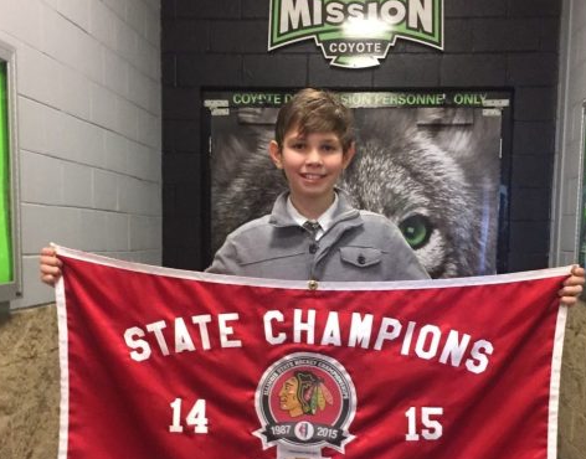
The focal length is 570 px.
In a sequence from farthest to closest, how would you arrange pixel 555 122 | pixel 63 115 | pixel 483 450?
pixel 555 122
pixel 63 115
pixel 483 450

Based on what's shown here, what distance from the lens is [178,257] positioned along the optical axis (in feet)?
11.4

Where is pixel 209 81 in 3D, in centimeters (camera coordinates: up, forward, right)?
(87, 340, -49)

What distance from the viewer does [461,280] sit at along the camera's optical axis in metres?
1.38

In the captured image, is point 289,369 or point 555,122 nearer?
point 289,369

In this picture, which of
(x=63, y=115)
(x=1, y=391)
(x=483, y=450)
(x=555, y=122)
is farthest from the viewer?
(x=555, y=122)

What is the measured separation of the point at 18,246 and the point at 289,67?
193cm

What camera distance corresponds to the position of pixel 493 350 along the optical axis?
53.6 inches

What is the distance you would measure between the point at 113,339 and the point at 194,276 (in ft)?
0.86

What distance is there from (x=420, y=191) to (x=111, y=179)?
5.58 feet

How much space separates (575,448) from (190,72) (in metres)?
2.87

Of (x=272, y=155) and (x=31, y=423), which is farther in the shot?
(x=31, y=423)

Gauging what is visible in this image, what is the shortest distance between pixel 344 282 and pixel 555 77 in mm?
2529

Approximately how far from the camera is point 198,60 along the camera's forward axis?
3.41 metres

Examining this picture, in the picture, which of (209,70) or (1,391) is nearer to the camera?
(1,391)

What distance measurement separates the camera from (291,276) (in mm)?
1412

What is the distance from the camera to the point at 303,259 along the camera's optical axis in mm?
1405

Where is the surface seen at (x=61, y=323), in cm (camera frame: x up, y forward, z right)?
(-24, 144, -58)

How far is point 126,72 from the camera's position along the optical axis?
2.97 m

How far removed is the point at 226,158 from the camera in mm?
3409

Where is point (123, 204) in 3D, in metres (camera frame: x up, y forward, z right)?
(0.13, 2.91, -0.86)

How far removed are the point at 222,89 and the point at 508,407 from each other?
2585mm

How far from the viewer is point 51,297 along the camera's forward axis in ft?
7.32
